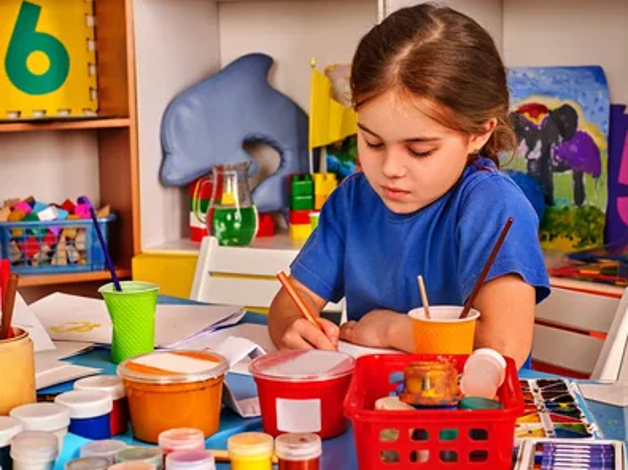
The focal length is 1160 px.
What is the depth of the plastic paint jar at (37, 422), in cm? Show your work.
Opposite edges: (10, 411), (63, 443)
Physical span ≈ 5.9 cm
Apparent span = sqrt((63 - 10)^2 + (443 - 411)^2) = 62 px
Distance = focal length * physical span / apparent span = 1160 * 5.9 / 62 = 110.4 cm
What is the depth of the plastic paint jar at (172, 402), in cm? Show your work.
Opposite edges: (118, 369), (227, 369)
Physical span ≈ 11.2 cm
Apparent span = 227 - 118 = 109 px
Distance = focal length * physical span / apparent span = 1160 * 11.2 / 109 = 119.2 cm
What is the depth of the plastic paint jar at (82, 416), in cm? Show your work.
Opposite edges: (54, 400), (112, 400)
Physical span ≈ 6.0 cm
Apparent span = 112 - 54 = 58 px
Distance = focal length * physical span / apparent span = 1160 * 6.0 / 58 = 120.0 cm
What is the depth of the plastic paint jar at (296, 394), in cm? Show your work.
Opposite edges: (249, 367), (354, 367)
Physical span ≈ 10.8 cm
Apparent span = 354 - 249 = 105 px
Distance = focal length * physical span / apparent span = 1160 * 10.8 / 105 = 119.3 cm
